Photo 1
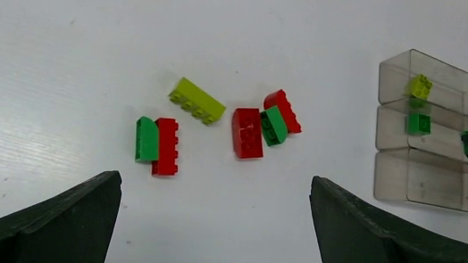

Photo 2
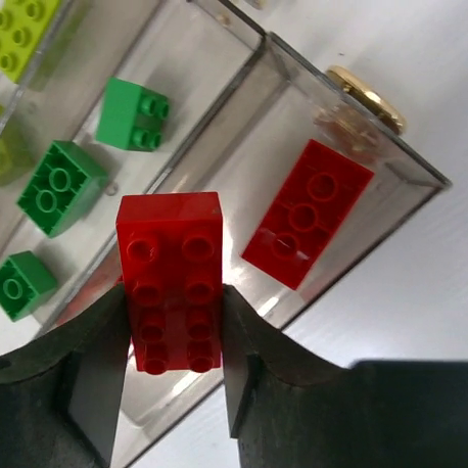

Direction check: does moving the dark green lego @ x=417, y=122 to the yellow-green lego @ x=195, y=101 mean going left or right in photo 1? left
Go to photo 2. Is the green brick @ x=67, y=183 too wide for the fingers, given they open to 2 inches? no
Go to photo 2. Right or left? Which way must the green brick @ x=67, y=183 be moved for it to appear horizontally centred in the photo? right
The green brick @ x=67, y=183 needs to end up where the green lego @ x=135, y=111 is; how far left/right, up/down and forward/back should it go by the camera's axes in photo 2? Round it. 2 inches right, 1 inch up and 2 inches back
